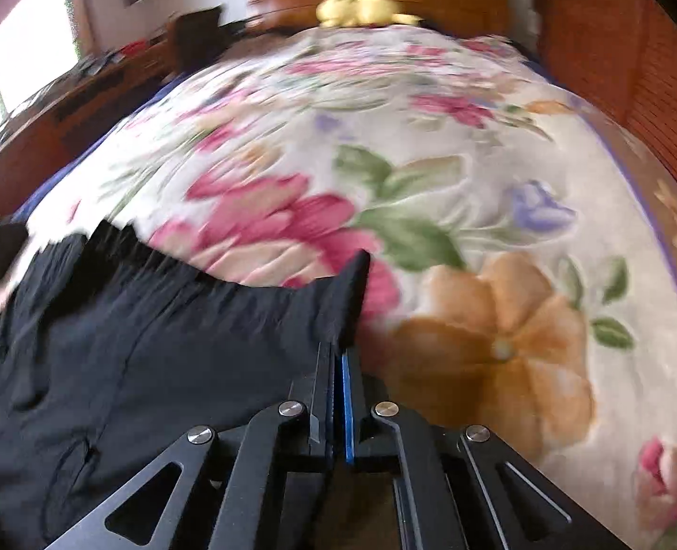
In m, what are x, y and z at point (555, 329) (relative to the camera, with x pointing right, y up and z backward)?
(0.156, -0.039, -0.167)

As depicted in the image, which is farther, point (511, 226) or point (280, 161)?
point (280, 161)

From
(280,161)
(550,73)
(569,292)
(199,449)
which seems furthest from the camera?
(550,73)

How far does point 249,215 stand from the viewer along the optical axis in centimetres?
26.8

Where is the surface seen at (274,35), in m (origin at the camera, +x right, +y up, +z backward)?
(-0.311, 1.156, -1.048)

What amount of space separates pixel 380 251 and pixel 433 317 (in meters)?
0.068

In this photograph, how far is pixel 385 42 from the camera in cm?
80.8

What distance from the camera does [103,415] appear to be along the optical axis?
140mm

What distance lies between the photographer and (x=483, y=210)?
0.800 ft

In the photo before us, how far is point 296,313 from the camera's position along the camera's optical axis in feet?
0.619

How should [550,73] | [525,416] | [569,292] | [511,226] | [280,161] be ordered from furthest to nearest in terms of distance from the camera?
[550,73] → [280,161] → [511,226] → [569,292] → [525,416]

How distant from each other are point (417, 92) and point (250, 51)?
97.9cm

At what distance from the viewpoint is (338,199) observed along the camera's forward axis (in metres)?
0.268

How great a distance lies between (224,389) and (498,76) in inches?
29.80

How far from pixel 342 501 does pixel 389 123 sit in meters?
0.404

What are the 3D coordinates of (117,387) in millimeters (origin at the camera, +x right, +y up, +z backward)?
(-159, -80, -155)

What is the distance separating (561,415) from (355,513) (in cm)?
13.7

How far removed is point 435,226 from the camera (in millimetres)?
235

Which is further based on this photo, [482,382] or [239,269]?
[239,269]

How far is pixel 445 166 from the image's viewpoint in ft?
0.944

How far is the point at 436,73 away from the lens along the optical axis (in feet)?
1.746

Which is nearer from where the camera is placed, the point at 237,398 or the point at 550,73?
the point at 237,398

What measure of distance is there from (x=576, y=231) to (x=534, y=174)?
0.091 m
